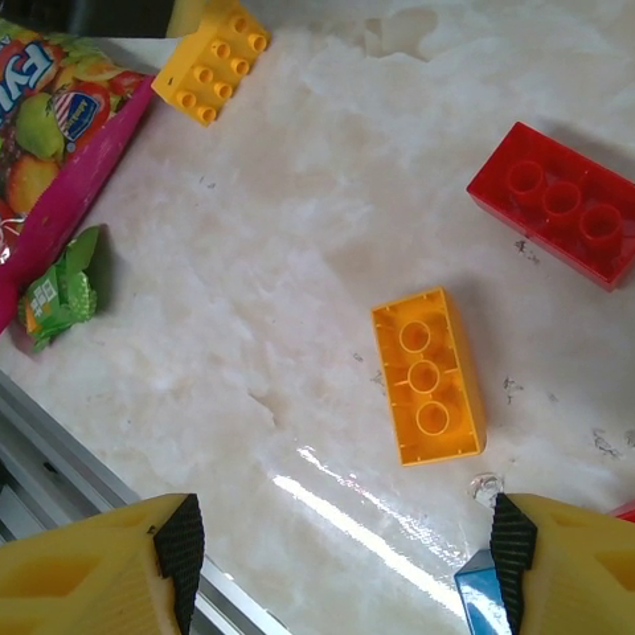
approx. length of the orange lego at pixel x=426, y=356: 6 centimetres
the red lego at pixel x=573, y=205 z distance from camera: 19 centimetres
grip width for the orange lego at pixel x=426, y=356: 3 centimetres
spatial distance the orange lego at pixel x=426, y=356 to the candy bag at pixel x=32, y=115: 29 centimetres
